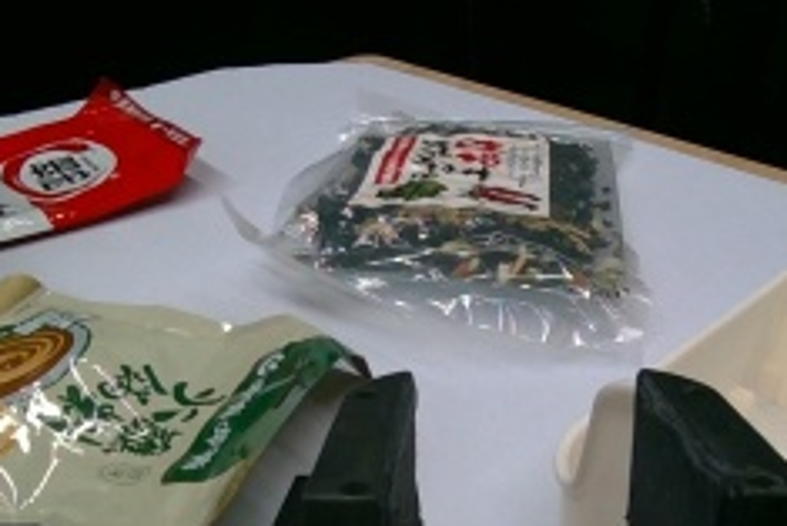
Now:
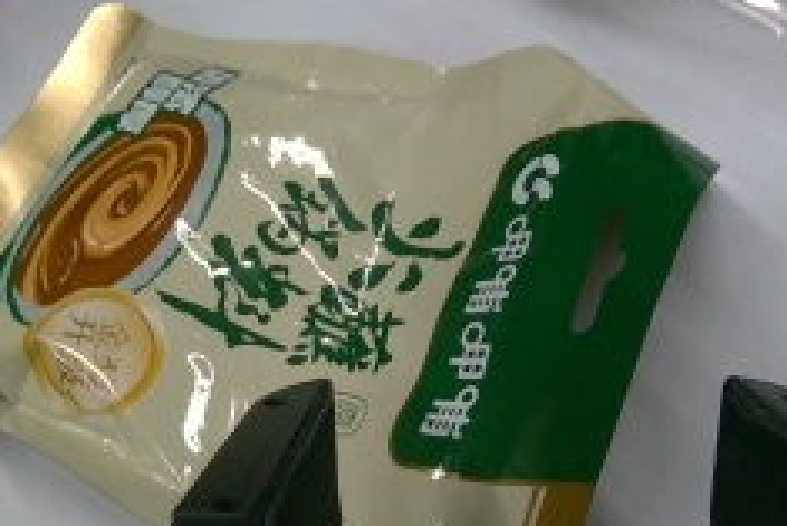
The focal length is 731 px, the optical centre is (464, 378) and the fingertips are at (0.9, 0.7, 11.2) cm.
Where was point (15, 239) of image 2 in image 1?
out of view
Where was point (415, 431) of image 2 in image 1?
[179, 469]
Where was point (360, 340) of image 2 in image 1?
[152, 442]
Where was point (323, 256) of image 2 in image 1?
[137, 403]
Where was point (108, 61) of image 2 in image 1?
[10, 303]
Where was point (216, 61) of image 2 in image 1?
[84, 310]
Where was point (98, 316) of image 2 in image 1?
out of view
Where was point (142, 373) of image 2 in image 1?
[0, 447]
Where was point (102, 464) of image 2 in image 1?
out of view
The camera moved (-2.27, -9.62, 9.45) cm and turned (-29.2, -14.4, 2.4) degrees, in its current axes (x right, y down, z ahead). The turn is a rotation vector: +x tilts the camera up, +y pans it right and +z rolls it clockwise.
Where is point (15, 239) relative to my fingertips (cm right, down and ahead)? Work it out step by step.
In image 1: out of view, so can't triangulate
Depth ≈ 16.7 cm
Right of the camera = (x - centre x) · depth / focal length = (15 - 464) · 16.7 / 731 = -10.3 cm
Down from the camera = (y - centre y) · depth / focal length = (239 - 378) · 16.7 / 731 = -3.2 cm
Offset = (right, down, depth) - fingertips = (-10.3, -3.2, 16.7) - (0.9, 0.7, 11.2) = (-11.2, -3.9, 5.5) cm
Between the fingers? no
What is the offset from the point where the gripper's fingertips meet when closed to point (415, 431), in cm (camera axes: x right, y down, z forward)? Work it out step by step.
In image 1: (179, 469)
Lens distortion: small
Corrected for the turn = (179, 469) rotated by (29.2, 14.4, -2.4) degrees = (364, 94)
Disparity in y = 94 - 431 = -337 px
Pixels from centre = 94 - 378 = -284 px
Depth = (focal length · move down - pixels from centre · move ahead) / disparity = (731 · (-9.62) - (-284) · 9.45) / (-337) = (-7032.22 - (-2683.8)) / (-337) = -4348.42 / (-337) = 12.9 cm
Right of the camera = (x - centre x) · depth / focal length = (415 - 464) · 12.9 / 731 = -0.9 cm
Down from the camera = (y - centre y) · depth / focal length = (431 - 378) · 12.9 / 731 = 0.9 cm
Offset = (right, down, depth) - fingertips = (-0.9, 0.9, 12.9) - (0.9, 0.7, 11.2) = (-1.8, 0.2, 1.7) cm
Between the fingers? no
